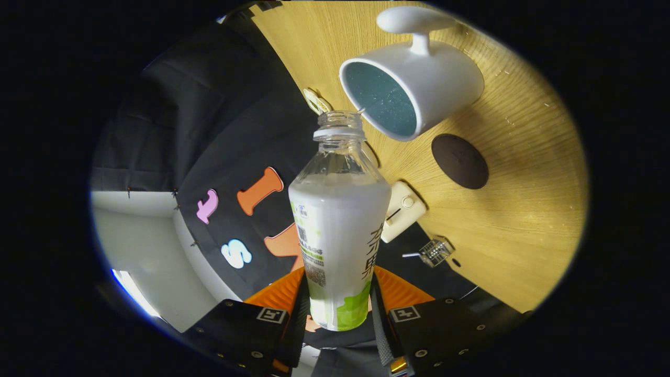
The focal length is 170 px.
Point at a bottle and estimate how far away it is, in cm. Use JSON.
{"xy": [338, 189], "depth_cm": 7.9}
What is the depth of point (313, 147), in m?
0.78
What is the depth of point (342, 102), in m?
0.42
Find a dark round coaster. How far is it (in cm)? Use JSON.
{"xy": [459, 158], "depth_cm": 20.1}
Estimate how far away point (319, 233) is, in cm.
8.5
